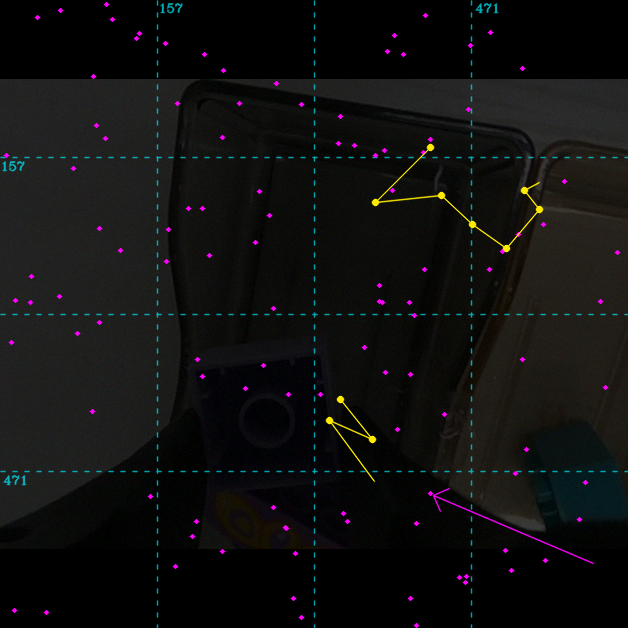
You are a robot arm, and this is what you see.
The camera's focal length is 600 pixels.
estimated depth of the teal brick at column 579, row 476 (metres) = 0.175
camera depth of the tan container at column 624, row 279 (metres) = 0.193
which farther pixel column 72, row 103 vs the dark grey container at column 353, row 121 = pixel column 72, row 103
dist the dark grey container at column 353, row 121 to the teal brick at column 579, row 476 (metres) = 0.121
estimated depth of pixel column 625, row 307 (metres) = 0.195
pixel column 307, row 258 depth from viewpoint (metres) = 0.204
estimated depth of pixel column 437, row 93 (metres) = 0.190
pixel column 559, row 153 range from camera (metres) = 0.177
